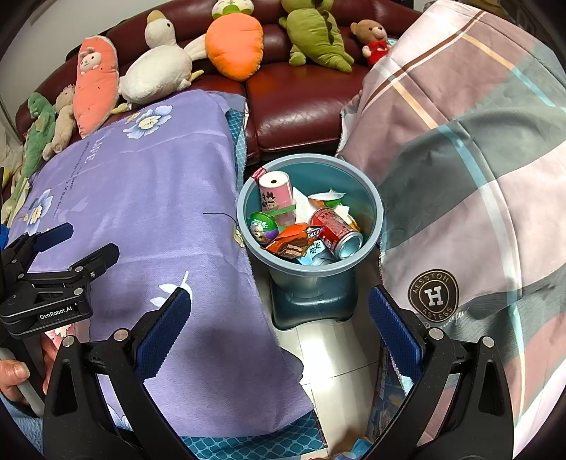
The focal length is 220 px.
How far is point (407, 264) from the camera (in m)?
0.264
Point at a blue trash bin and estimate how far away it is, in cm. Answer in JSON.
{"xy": [305, 293], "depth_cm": 49.8}
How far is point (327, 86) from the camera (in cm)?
56.4
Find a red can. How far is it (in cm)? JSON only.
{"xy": [339, 237], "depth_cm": 32.3}
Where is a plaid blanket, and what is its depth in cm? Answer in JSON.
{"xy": [421, 106], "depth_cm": 26.5}
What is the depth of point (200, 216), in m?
0.258
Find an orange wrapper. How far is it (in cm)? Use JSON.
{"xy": [293, 241], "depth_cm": 31.0}
